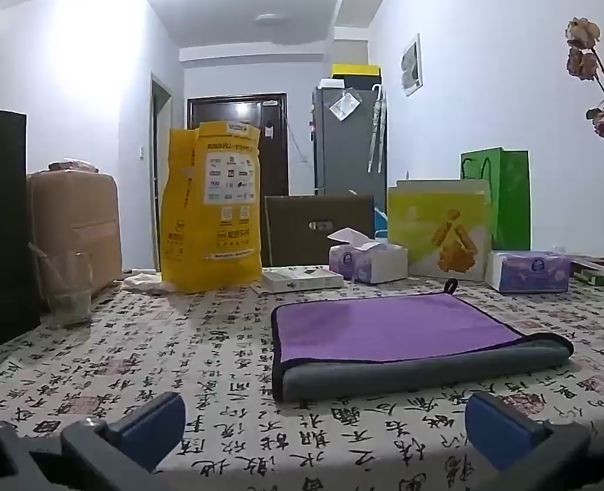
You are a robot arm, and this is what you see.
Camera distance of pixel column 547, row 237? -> About 126.3 centimeters.
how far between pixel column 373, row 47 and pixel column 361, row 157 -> Close to 113.8 centimeters.
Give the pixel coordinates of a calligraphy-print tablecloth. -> column 223, row 367
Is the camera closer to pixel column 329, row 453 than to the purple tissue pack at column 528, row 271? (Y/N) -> Y
